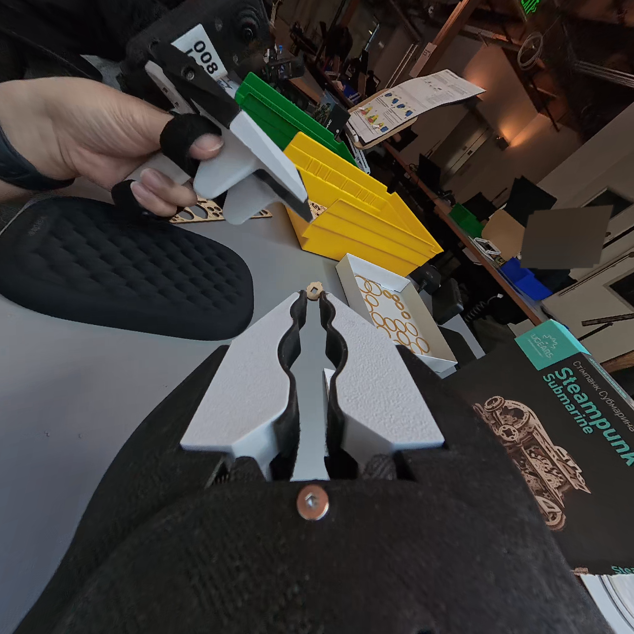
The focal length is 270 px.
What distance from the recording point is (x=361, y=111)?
1.091m

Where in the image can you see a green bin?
(274, 106)

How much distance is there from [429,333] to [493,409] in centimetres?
18.0

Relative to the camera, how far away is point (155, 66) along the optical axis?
183 mm

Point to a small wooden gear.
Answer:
(314, 290)

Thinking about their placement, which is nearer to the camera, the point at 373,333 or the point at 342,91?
the point at 373,333

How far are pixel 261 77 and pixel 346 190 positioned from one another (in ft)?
1.496

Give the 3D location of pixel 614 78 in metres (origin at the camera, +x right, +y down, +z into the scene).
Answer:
(3.975, -3.188, 3.560)

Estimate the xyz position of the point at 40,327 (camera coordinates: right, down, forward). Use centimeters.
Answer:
(-18.2, 0.7, 17.5)

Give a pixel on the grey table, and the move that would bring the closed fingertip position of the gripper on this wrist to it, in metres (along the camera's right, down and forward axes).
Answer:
[86, 394], offset (-0.143, 0.062, 0.014)

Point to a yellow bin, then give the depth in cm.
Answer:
[360, 223], 40.7 cm

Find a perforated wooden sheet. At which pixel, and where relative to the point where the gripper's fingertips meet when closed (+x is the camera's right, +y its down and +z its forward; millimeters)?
[202,212], offset (-146, -121, 191)

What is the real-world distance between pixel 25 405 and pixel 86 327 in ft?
0.191

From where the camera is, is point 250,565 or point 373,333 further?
point 373,333

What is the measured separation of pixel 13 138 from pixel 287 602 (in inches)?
11.69

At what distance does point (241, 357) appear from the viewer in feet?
0.295

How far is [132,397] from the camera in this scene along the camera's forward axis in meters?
0.179

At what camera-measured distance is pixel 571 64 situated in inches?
158.31

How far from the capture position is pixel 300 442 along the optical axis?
0.744 feet

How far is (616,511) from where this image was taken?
0.218 meters

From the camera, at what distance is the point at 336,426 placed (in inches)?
2.94

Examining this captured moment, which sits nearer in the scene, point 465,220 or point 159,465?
point 159,465
